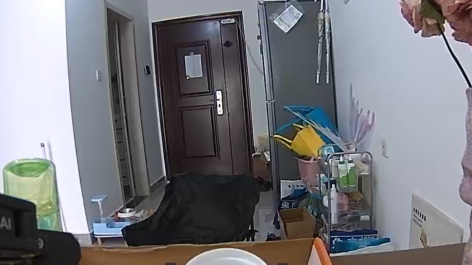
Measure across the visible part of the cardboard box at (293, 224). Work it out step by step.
Real size ≈ 20.5 cm
Opposite edges: (281, 226), (315, 222)
Apparent size = √((315 − 281)² + (226 − 222)²) = 34 px
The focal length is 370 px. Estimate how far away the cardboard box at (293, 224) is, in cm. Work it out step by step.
Distance from the camera = focal length × real size / apparent size = 370 × 20.5 / 34 = 223.1 cm
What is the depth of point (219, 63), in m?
4.483
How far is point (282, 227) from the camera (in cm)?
229.6
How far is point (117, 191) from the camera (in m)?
3.402
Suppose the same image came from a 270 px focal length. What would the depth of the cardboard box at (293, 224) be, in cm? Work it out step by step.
Distance from the camera = focal length × real size / apparent size = 270 × 20.5 / 34 = 162.8 cm
